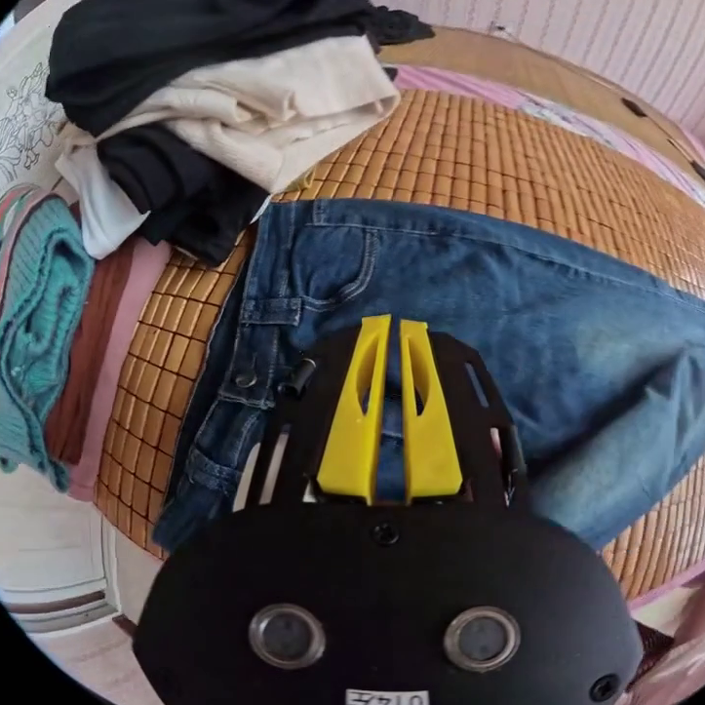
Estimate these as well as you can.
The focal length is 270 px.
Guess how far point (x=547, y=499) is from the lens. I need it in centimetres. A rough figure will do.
19 cm
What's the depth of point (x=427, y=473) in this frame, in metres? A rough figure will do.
0.07 m
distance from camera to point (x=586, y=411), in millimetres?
209 mm
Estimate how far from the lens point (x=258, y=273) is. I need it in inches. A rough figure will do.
11 in
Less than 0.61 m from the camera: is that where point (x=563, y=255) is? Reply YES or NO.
YES
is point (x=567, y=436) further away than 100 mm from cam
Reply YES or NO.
YES
